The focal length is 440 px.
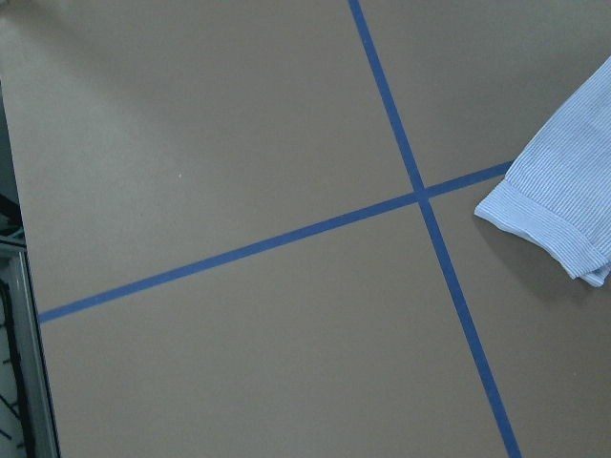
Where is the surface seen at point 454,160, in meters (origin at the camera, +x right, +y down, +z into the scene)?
(0.138, -0.066, 0.411)

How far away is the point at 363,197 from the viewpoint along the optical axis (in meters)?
0.418

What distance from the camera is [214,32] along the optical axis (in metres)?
0.472

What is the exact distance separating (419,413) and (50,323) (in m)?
0.365

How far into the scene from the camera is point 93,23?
1.633 ft

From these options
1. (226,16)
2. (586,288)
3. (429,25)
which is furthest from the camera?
(226,16)

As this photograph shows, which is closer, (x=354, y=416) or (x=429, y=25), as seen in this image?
(x=354, y=416)

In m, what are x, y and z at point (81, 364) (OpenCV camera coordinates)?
(-0.219, 0.130, 0.432)

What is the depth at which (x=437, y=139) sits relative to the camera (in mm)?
417

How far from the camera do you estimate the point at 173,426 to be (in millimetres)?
409

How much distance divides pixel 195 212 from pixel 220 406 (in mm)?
186

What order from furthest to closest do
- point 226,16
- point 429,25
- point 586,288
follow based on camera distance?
1. point 226,16
2. point 429,25
3. point 586,288

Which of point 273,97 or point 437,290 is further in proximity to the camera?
point 273,97

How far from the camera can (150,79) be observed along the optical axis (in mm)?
475

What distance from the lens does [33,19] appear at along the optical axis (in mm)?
511

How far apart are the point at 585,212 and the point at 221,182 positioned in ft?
1.077

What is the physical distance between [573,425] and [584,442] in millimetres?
15

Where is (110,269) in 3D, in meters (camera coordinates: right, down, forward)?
(-0.196, 0.038, 0.445)

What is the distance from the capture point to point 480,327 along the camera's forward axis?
0.383 meters

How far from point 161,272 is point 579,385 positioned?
384 mm

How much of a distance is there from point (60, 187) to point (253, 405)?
0.990 feet

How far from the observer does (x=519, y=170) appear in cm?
39.7
